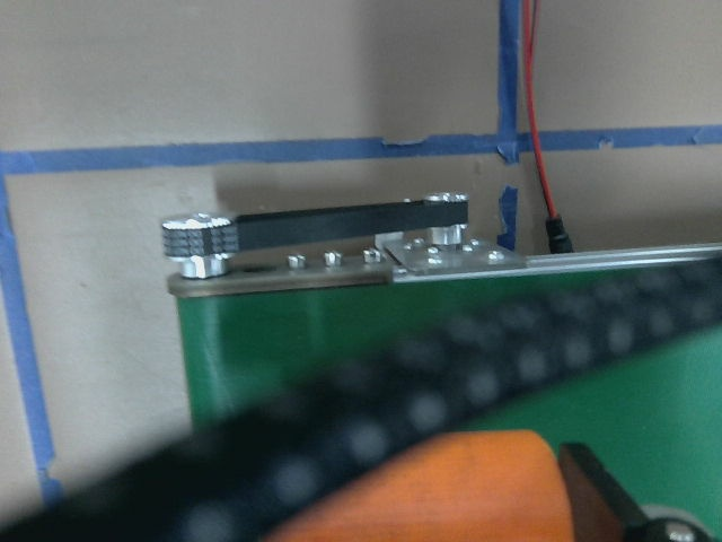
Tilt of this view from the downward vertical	15 deg
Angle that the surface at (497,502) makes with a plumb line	50 deg
